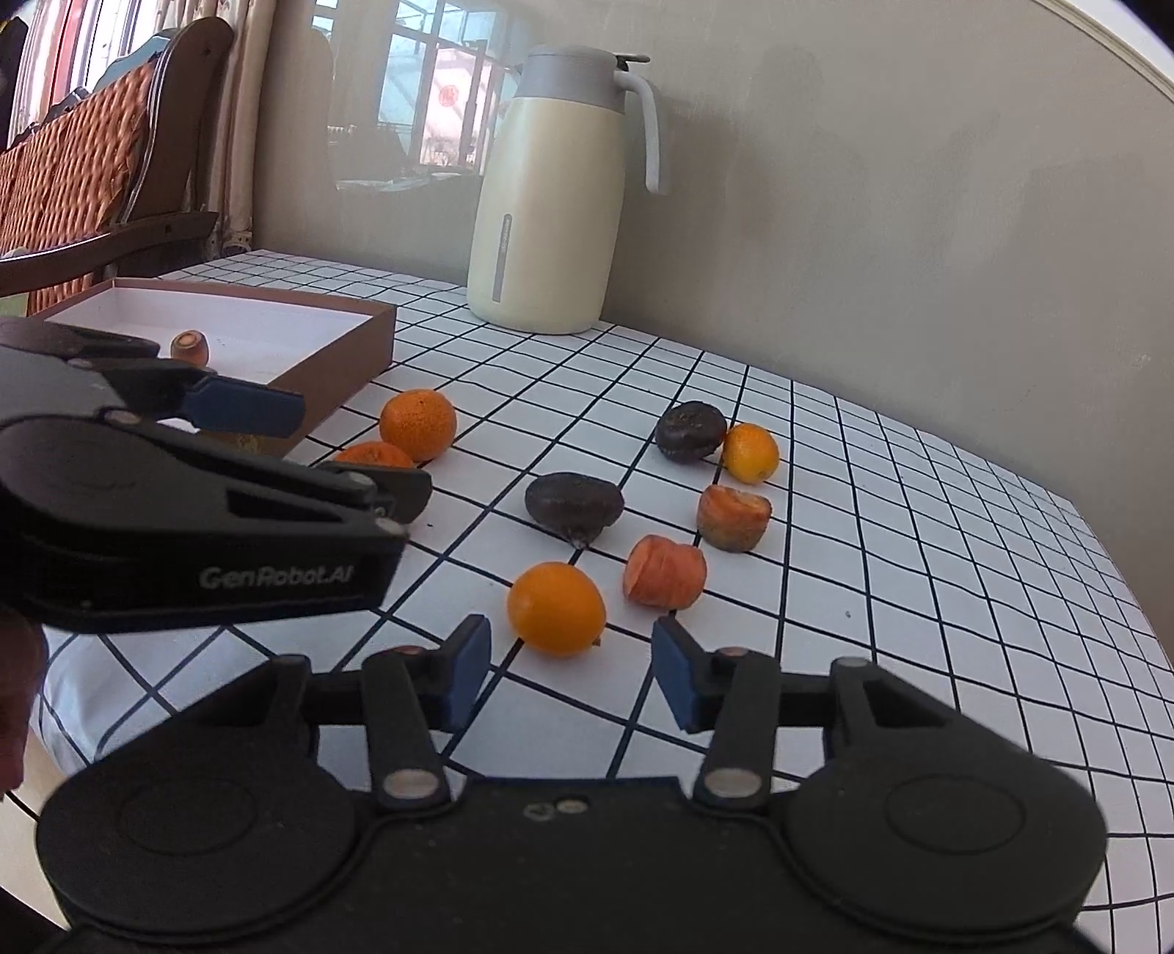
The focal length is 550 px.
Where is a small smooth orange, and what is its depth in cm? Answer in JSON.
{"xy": [556, 607], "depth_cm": 17.7}
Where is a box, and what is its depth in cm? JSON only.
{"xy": [291, 346], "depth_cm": 36.8}
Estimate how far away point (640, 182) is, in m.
0.500
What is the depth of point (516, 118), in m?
0.394
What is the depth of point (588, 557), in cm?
23.9
